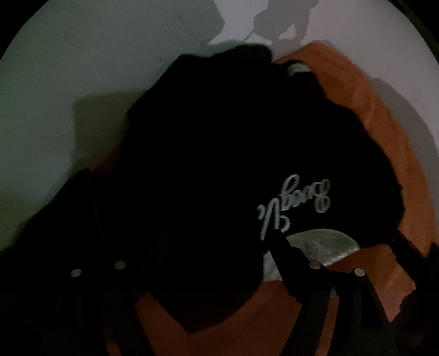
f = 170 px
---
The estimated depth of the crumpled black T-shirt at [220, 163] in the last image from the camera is 5.8 in.
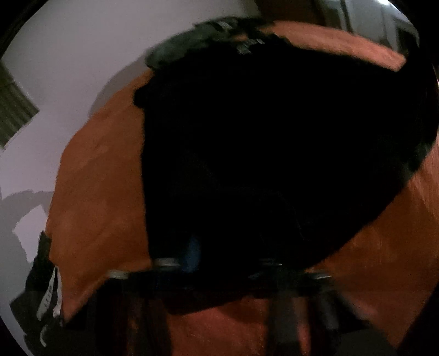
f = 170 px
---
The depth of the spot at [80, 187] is 15.1 in.
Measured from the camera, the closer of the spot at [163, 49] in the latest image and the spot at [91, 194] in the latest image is the spot at [91, 194] in the latest image.
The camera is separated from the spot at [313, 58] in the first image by 10.6 in.
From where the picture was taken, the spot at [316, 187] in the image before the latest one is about 6.2 in away.
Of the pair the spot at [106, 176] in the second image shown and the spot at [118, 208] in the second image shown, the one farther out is the spot at [106, 176] in the second image shown.
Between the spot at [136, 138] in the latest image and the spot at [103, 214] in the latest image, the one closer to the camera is the spot at [103, 214] in the latest image.
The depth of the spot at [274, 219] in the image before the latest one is 5.6 in.
